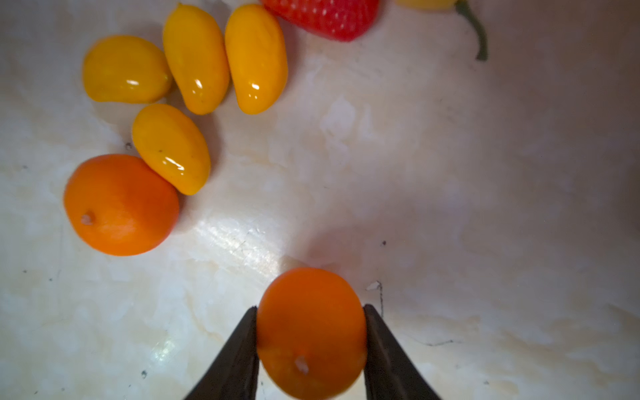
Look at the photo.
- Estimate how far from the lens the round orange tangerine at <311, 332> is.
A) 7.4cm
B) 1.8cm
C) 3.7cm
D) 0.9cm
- A)
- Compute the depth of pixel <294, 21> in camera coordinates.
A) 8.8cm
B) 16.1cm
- A)
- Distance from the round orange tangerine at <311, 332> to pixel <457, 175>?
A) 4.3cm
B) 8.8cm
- B)
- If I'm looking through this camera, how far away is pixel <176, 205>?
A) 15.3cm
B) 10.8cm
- B)
